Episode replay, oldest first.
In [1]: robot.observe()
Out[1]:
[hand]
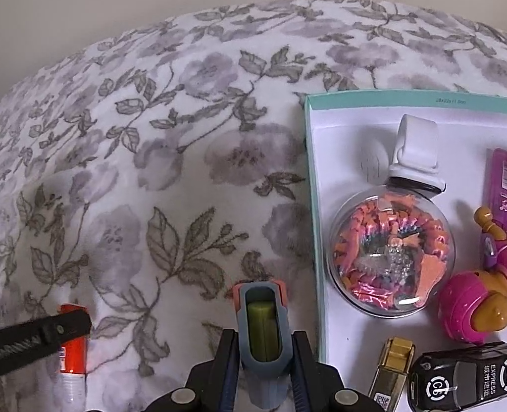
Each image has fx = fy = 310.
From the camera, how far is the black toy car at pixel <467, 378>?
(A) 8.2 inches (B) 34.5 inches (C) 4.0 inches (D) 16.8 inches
(C) 4.0 inches
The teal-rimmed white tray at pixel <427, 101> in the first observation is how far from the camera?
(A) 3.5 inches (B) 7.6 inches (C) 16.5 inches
(B) 7.6 inches
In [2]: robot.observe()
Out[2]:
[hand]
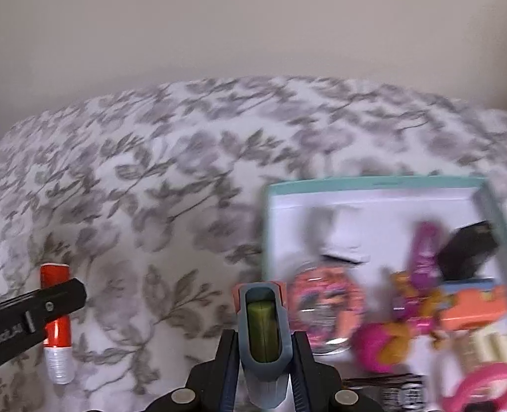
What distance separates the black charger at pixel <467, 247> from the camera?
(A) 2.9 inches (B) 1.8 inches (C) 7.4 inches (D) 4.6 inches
(C) 7.4 inches
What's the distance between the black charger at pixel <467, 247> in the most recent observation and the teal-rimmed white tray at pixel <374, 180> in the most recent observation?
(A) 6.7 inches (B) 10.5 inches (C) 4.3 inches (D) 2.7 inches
(C) 4.3 inches
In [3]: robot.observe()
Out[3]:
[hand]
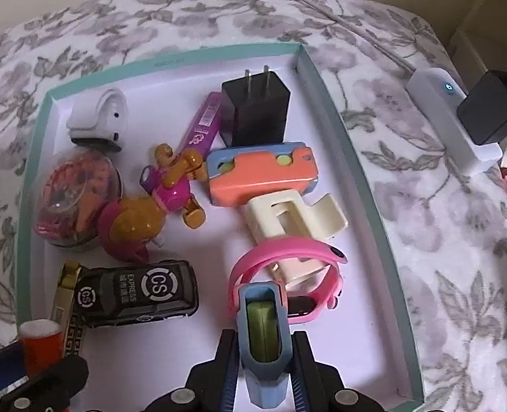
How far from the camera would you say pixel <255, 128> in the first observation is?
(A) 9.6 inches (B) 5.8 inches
(A) 9.6 inches
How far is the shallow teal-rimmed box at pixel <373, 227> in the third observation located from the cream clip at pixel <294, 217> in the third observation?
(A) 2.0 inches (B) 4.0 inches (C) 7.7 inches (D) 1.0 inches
(A) 2.0 inches
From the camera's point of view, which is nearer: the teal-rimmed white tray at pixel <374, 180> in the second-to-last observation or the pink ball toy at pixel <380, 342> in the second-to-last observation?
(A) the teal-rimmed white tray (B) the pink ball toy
(B) the pink ball toy
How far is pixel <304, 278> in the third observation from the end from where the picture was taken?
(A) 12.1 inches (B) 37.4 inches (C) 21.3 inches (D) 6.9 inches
(D) 6.9 inches
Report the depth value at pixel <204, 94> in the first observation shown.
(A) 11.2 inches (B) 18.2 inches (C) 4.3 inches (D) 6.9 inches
(A) 11.2 inches
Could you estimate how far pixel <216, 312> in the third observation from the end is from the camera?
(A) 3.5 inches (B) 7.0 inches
(B) 7.0 inches
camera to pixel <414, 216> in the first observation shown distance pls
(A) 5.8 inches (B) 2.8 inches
(A) 5.8 inches
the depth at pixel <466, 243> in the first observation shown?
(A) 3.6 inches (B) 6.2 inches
(B) 6.2 inches
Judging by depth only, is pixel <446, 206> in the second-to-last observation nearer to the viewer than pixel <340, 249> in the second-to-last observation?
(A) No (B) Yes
(A) No
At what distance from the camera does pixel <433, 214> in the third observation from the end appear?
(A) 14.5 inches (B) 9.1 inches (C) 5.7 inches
(C) 5.7 inches
